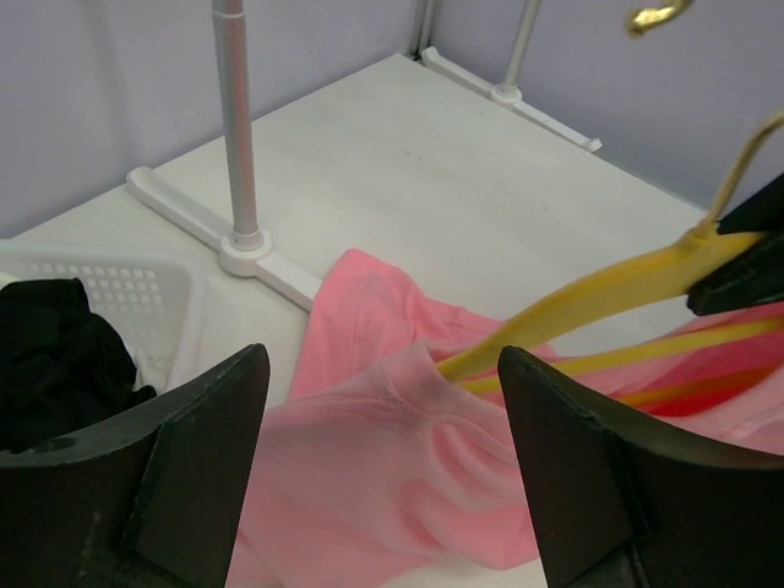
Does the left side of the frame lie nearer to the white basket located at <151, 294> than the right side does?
yes

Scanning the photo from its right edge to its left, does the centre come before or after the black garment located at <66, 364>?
before

